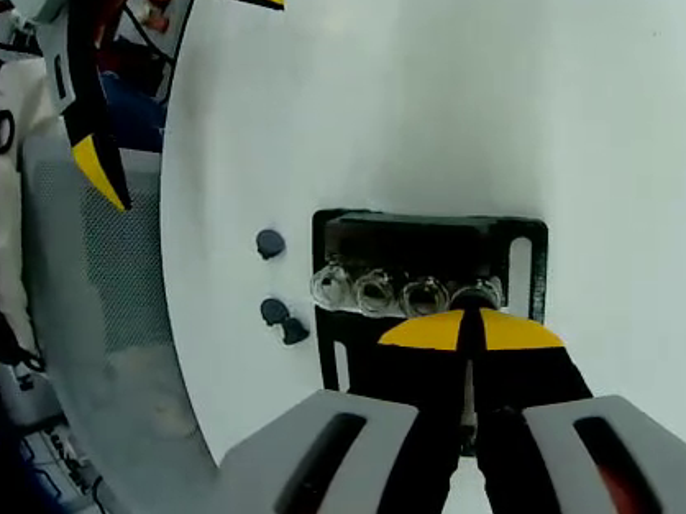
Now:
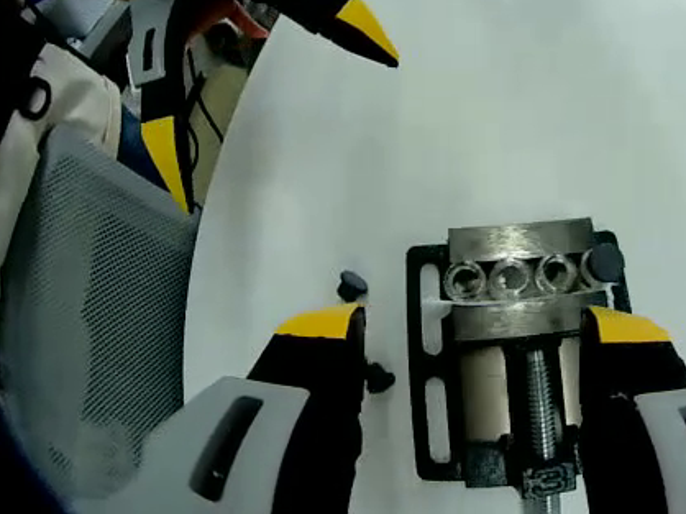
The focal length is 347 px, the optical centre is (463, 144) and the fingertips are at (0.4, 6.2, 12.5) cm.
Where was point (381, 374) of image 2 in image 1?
[298, 328]
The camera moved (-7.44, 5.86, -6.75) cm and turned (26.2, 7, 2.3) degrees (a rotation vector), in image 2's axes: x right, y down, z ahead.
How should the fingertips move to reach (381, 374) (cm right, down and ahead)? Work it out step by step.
Match in image 1: (298, 328)
Lens distortion: too large to triangulate
Depth ≈ 16.4 cm
Right of the camera ≈ -4.7 cm
Down from the camera ≈ 13.2 cm
Offset = (right, down, depth) - fingertips = (-4.7, 13.2, 16.4) - (0.4, 6.2, 12.5) = (-5.1, 7.0, 3.9) cm
Between the fingers? no
